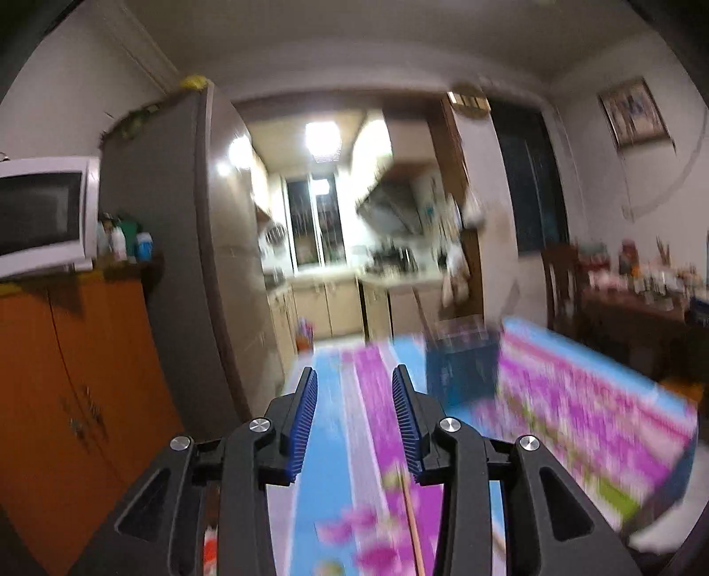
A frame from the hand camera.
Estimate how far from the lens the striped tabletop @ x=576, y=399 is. The camera is 366 millimetres from the striped tabletop @ x=576, y=399.
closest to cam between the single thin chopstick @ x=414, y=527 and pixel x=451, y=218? The single thin chopstick @ x=414, y=527 is closest.
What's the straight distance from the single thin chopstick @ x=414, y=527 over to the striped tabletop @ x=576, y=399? That's roughly 389 millimetres.
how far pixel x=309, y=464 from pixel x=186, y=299 734 millimetres or so.
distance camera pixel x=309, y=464 It's 367 millimetres away.
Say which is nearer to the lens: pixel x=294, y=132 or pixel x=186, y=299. Pixel x=186, y=299 is nearer the lens.
